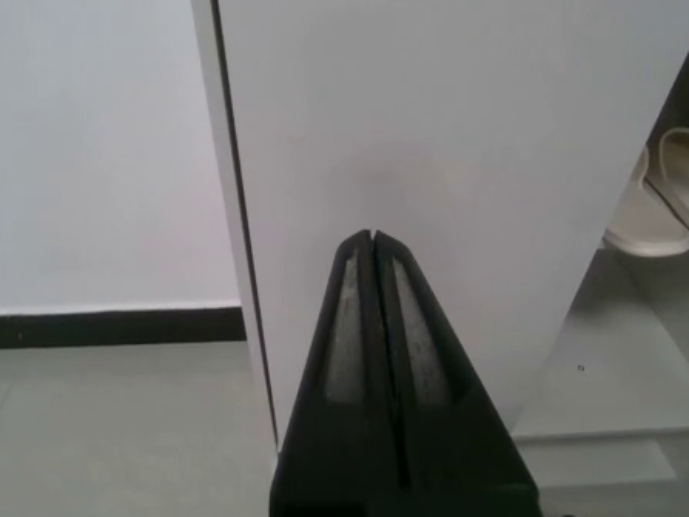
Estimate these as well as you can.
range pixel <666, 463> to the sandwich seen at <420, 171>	not in this picture
